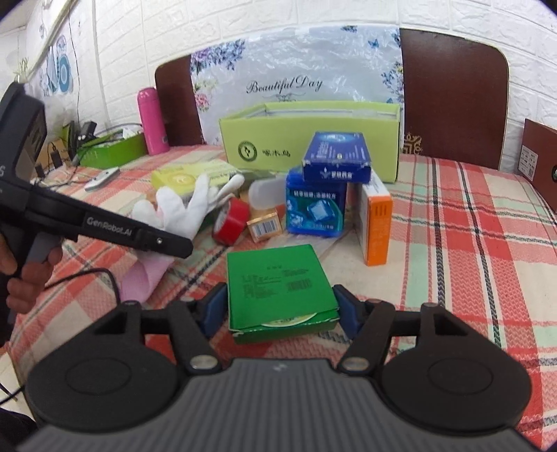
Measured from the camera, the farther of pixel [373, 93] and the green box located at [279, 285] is pixel [373, 93].
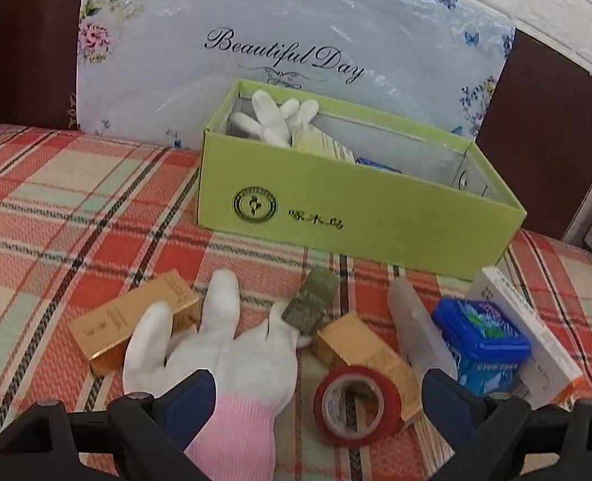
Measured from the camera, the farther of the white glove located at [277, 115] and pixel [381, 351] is the white glove located at [277, 115].
